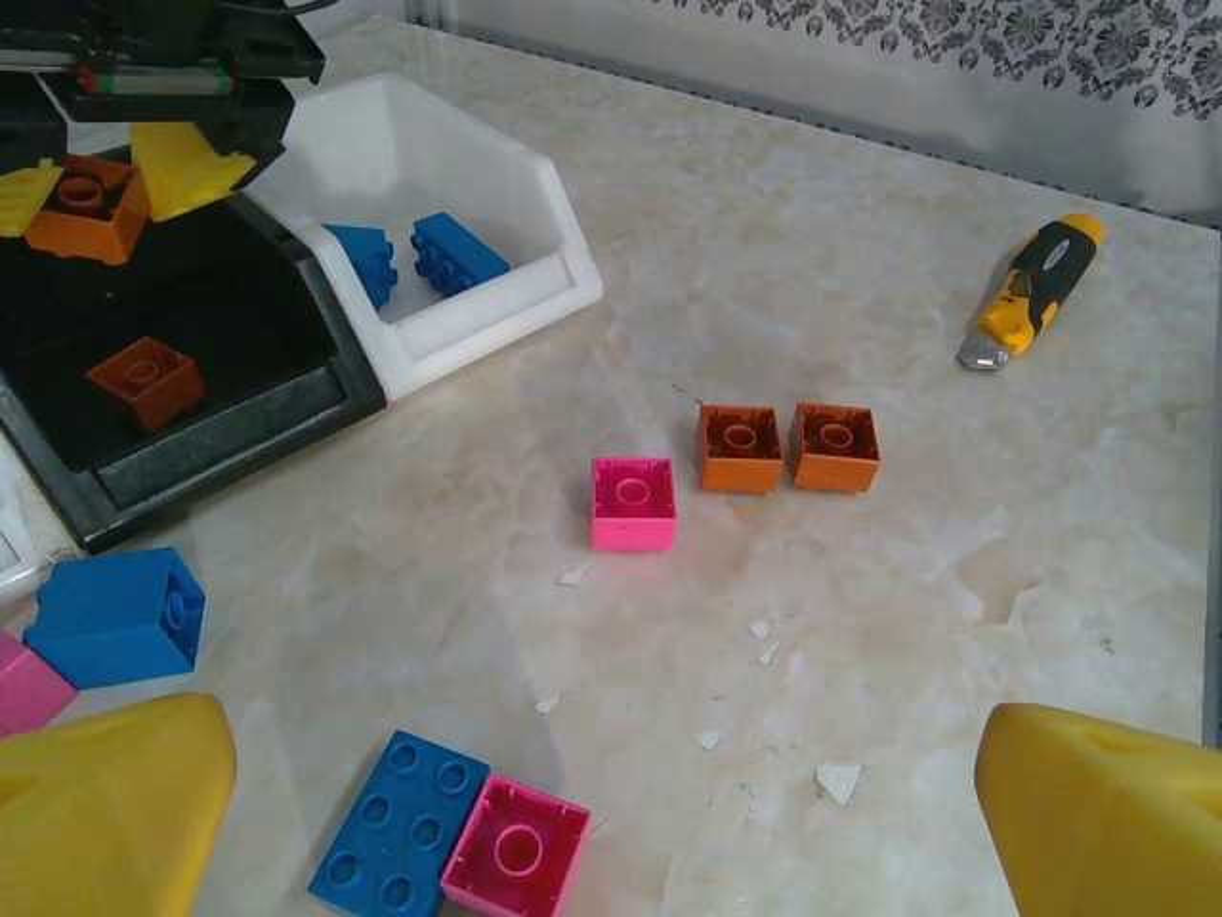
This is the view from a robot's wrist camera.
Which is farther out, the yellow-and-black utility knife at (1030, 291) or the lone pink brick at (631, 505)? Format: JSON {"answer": "yellow-and-black utility knife"}
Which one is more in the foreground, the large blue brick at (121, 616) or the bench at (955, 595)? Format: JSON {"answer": "large blue brick"}
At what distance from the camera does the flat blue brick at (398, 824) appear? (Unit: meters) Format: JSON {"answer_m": 0.208}
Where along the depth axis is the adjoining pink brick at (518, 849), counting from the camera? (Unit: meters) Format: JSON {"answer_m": 0.205}
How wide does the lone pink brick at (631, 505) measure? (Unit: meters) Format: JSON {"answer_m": 0.032}
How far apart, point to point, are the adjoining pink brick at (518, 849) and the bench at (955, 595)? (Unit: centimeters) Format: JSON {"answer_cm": 18.7}
